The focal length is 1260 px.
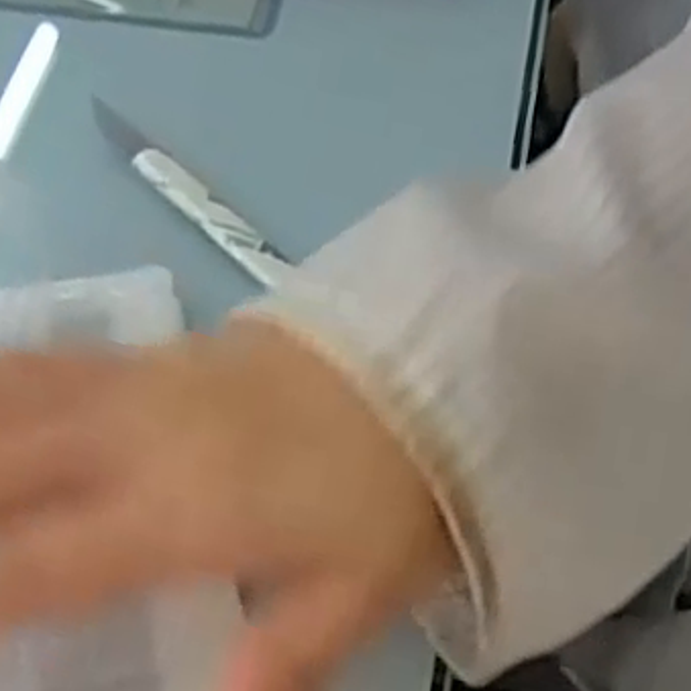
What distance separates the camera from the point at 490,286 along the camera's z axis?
0.266 m

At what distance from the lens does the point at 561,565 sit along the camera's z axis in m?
0.304

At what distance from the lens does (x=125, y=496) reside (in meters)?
0.244

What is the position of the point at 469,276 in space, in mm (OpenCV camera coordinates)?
(26, -15, 269)

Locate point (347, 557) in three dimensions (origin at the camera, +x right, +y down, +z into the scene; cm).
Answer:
(0.0, 4.2, 25.1)

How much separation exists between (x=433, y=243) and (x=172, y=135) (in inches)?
9.01

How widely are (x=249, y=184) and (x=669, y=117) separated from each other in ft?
0.712

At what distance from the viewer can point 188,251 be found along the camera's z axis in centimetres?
40.2

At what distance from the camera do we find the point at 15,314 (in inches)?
14.17

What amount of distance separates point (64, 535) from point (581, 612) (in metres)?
0.132

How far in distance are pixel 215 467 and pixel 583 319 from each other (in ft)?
0.280

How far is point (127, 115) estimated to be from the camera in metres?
0.479

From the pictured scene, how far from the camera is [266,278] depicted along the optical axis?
37.9 cm

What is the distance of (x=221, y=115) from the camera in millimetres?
482

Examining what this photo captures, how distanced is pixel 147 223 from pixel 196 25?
0.092 metres

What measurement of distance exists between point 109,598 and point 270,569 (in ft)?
0.104

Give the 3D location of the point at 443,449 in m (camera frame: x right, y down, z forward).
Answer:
(0.019, 0.021, 0.260)

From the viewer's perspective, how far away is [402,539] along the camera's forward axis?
0.257 metres
